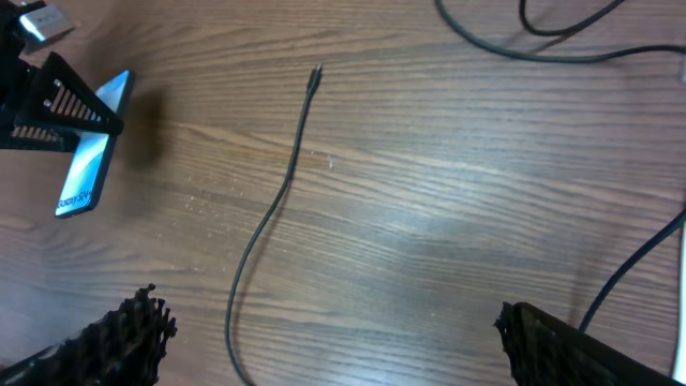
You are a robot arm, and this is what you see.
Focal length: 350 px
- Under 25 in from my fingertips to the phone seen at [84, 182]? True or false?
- true
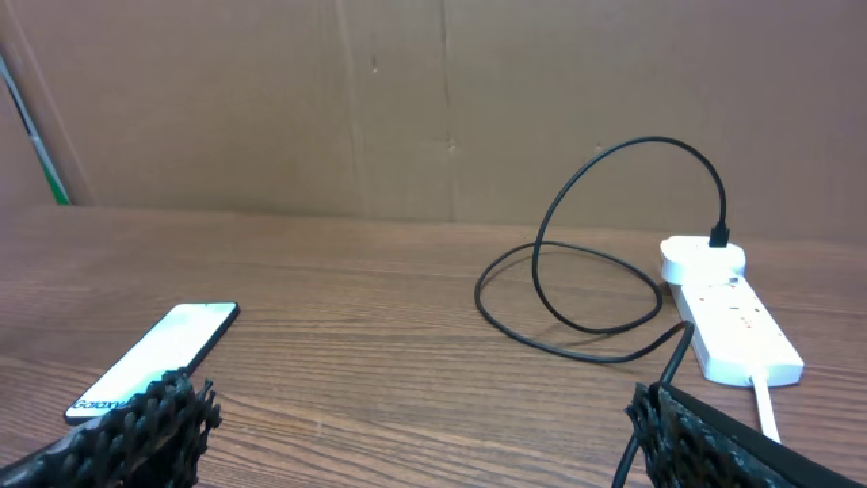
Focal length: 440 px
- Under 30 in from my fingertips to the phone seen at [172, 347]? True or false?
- true
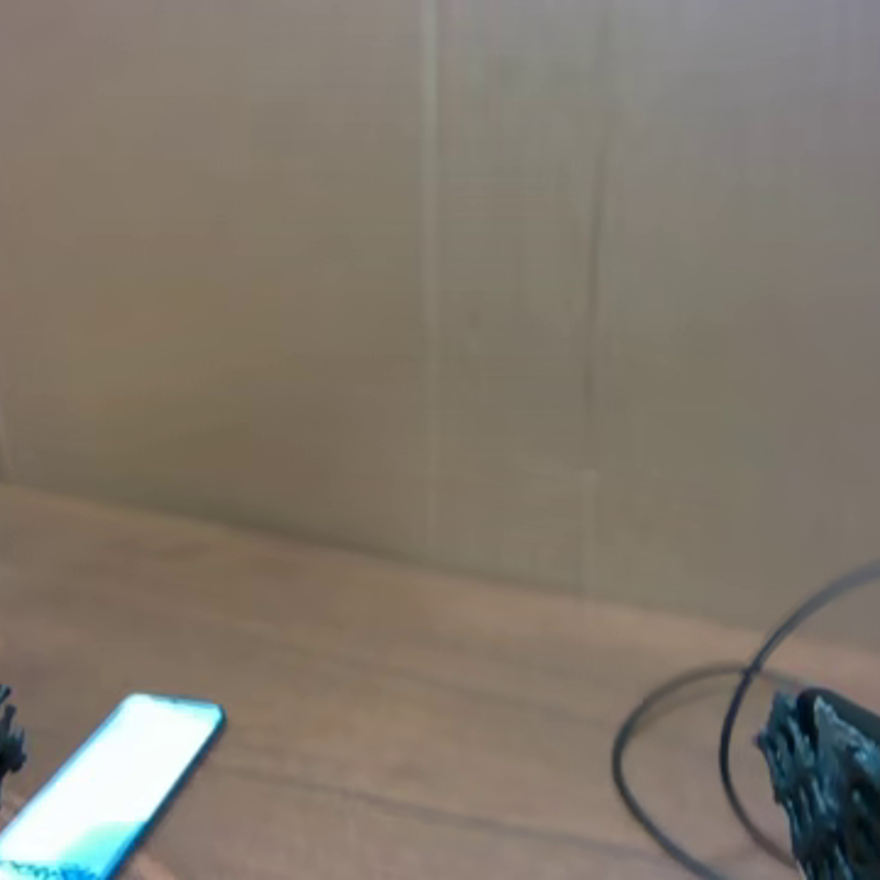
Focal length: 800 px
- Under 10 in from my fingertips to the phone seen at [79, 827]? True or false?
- false
